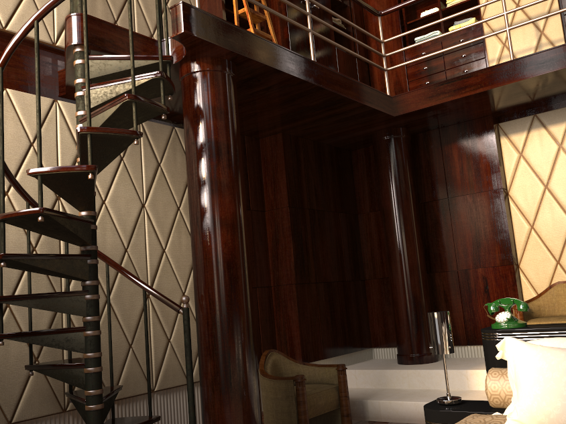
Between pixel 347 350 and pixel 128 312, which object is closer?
pixel 128 312

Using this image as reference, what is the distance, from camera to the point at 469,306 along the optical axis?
482 cm

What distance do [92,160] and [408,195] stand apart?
2.98m

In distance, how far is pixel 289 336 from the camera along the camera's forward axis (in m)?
4.61

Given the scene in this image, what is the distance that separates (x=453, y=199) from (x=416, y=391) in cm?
162

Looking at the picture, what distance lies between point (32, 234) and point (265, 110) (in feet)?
5.85

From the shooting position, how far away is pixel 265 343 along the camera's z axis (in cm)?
459

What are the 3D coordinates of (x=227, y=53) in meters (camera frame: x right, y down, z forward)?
(-0.30, -0.85, 3.20)

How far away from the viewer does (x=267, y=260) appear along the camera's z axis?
15.6 feet

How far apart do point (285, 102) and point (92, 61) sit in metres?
1.45

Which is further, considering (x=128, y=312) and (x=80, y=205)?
(x=128, y=312)

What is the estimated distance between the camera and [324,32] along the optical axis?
5188 mm

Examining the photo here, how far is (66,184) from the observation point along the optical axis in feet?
8.57

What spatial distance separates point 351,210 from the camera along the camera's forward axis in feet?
17.8

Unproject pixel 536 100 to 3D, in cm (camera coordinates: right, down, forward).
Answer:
(194, -85, 450)

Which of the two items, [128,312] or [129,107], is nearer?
[129,107]

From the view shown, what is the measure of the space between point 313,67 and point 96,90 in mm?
1447

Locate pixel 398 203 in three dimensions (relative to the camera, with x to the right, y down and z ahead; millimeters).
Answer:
(948, -66, 4861)

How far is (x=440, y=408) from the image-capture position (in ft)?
8.20

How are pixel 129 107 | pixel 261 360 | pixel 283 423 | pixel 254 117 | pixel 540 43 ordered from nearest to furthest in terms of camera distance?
pixel 129 107, pixel 283 423, pixel 261 360, pixel 254 117, pixel 540 43

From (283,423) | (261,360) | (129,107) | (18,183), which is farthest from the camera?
(261,360)

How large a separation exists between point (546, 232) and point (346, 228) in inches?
65.0

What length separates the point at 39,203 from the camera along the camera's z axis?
97.3 inches
